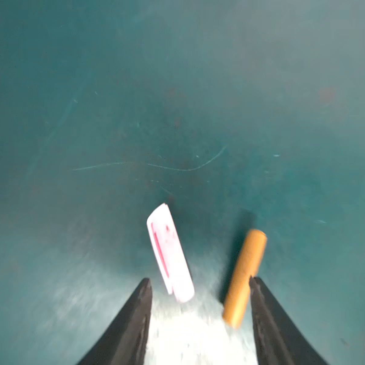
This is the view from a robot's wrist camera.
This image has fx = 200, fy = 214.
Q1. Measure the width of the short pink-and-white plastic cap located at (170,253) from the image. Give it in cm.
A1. 1.8 centimetres

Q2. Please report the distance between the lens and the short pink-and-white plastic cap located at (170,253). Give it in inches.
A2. 5.3 inches

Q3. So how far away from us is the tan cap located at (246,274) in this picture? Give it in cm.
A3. 13.5 centimetres

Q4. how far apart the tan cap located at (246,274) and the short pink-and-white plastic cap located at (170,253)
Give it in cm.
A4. 5.2 centimetres

